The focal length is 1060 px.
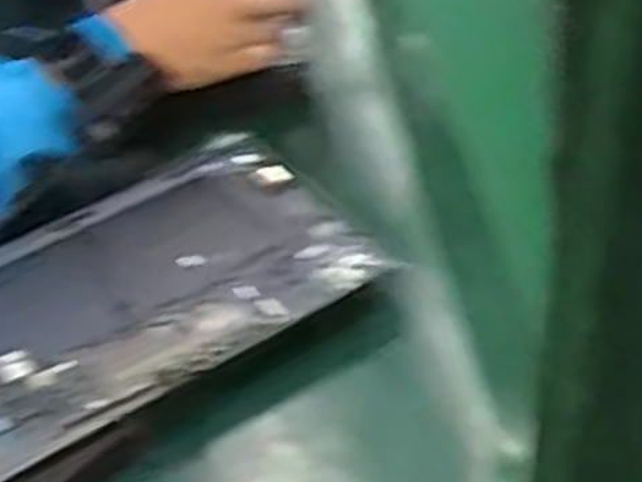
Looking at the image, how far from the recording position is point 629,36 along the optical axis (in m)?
0.304

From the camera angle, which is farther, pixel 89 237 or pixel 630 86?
pixel 89 237

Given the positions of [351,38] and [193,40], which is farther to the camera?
[351,38]

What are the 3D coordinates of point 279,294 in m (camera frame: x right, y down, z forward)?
(-0.023, 0.029, 0.586)

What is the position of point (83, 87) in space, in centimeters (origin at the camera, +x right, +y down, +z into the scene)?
(-14.6, -9.4, 65.7)

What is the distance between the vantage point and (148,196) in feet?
2.160

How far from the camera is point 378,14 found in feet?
2.821

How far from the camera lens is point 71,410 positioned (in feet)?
1.720

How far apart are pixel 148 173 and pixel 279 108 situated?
128mm

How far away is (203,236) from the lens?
62.4cm

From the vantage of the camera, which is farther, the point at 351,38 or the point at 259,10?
the point at 351,38

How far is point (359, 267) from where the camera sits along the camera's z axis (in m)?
0.595

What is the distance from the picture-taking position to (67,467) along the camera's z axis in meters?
0.507

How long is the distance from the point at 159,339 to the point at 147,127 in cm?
15.7

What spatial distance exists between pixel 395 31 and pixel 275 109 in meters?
0.163

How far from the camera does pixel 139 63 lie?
659mm

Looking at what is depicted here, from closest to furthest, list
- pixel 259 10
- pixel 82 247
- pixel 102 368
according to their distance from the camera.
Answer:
pixel 102 368 < pixel 82 247 < pixel 259 10

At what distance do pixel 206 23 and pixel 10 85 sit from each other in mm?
135

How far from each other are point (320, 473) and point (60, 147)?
25.7 cm

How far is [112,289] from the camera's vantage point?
589mm

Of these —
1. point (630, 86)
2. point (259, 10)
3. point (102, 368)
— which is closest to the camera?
point (630, 86)

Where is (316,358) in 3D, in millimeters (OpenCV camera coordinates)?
(-2, 62, 568)

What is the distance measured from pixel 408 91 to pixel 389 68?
0.247 feet
